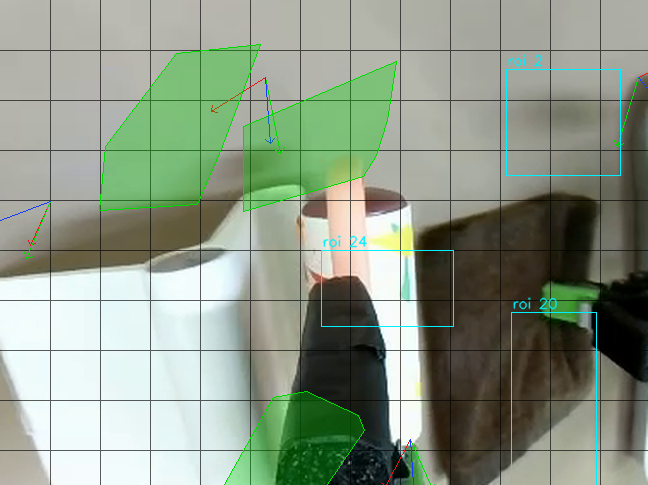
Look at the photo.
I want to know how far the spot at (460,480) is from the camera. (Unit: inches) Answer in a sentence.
The photo places the spot at (460,480) at a depth of 13.7 inches.
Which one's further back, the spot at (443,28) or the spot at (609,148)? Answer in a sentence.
Seen from the camera, of the spot at (443,28) and the spot at (609,148) the further one is the spot at (609,148).
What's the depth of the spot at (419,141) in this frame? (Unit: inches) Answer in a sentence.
The range from the camera to the spot at (419,141) is 12.5 inches.
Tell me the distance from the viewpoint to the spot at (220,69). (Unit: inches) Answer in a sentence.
The depth of the spot at (220,69) is 10.0 inches.
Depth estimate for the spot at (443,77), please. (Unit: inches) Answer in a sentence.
In camera coordinates, the spot at (443,77) has a depth of 12.7 inches.
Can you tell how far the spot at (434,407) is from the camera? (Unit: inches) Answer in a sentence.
By my estimate, the spot at (434,407) is 13.5 inches from the camera.
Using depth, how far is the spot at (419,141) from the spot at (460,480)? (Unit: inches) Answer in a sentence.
A straight line from the spot at (419,141) to the spot at (460,480) would be 7.9 inches long.
